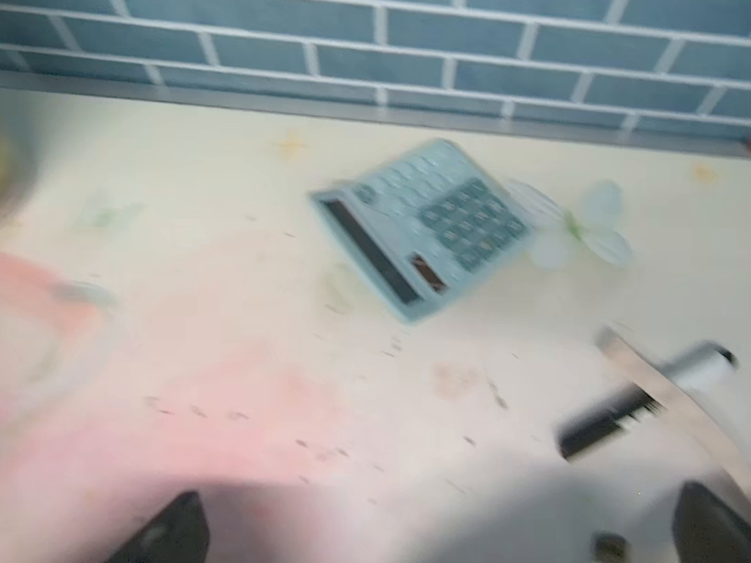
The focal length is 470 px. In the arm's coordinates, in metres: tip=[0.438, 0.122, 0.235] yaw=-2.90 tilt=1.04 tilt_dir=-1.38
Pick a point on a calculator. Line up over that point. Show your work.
Calculator: pixel (424, 223)
Spot straight below the gripper: (400, 546)
Error right in the image ≈ 0.010 m
Error up in the image ≈ 0.200 m
Image right, in the arm's axes = (cos(yaw), sin(yaw)) = (cos(-2.90), sin(-2.90)) = (-0.971, -0.239)
Image up, in the arm's axes = (-sin(yaw), cos(yaw)) = (0.239, -0.971)
Move = error right × image right + error up × image up = 0.010 × (-0.971, -0.239) + 0.200 × (0.239, -0.971) = (0.038, -0.197) m
Target = tip + move = (0.438, 0.122) + (0.038, -0.197) = (0.476, -0.075) m
Distance to move = √(0.038² + (-0.197)²) = 0.201 m
Lined up before moving (within 0.02 m)? 0.201 ≥ 0.02, so no
